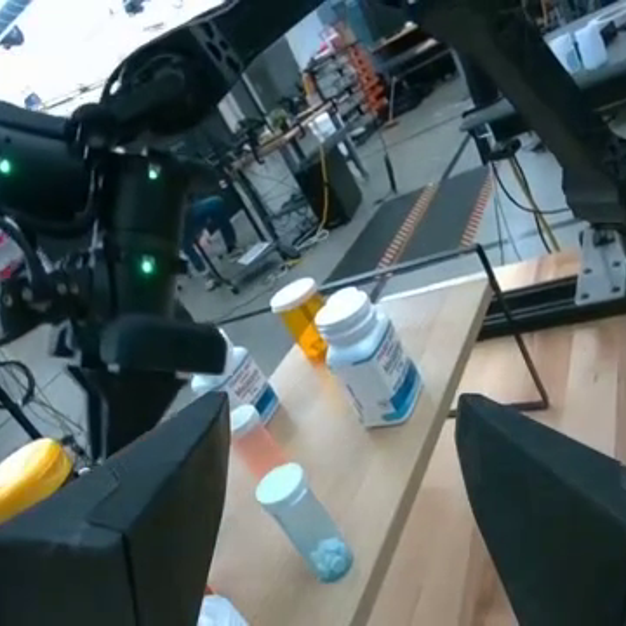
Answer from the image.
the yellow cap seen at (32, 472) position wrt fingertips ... left: 0.13 meters; down: 0.10 meters; forward: 0.12 meters
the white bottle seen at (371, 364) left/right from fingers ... right: 0.04 meters
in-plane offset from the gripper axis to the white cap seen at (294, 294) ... left: 0.01 meters; down: 0.09 meters
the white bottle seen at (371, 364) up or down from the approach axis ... down
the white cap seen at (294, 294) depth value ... 0.49 meters
